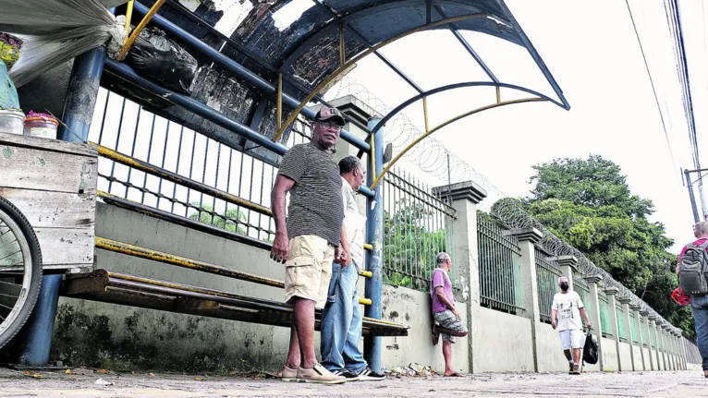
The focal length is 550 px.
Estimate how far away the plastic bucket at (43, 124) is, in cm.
283.6
